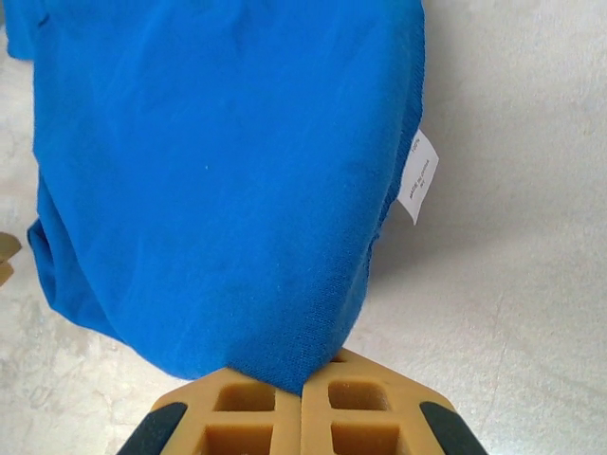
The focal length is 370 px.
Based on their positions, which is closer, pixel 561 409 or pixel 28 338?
pixel 561 409

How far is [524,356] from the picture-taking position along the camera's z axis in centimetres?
14.9

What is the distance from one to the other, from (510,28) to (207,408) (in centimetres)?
19.7

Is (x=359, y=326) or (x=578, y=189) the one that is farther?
(x=359, y=326)

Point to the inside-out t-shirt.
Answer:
[218, 171]

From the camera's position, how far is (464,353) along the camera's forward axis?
16.2 cm

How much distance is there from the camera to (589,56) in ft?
0.496

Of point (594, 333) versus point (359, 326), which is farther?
point (359, 326)

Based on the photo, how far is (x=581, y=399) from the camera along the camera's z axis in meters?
0.138

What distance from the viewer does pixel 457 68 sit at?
18.1 centimetres

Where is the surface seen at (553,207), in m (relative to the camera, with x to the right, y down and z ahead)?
(0.103, -0.007, 0.151)

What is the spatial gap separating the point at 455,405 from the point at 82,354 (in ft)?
1.072

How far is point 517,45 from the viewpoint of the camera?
167 mm

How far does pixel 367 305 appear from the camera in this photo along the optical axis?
0.626ft

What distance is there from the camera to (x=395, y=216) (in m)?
0.189

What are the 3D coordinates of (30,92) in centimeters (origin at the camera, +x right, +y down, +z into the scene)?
(-37.6, -18.5, 51.4)

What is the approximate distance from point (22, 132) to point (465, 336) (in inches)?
23.59

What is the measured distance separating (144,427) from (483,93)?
184mm
